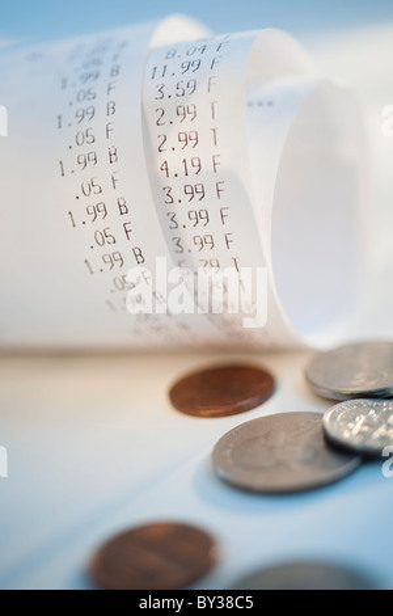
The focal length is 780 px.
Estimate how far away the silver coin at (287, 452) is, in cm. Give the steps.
Edge pixels: (226, 483), (358, 456)
Actual size ≈ 2.2 cm
Size in the image = √((358 - 226)² + (483 - 456)²) = 135 px
Depth = focal length × actual size / size in the image = 780 × 2.2 / 135 = 12.7 cm
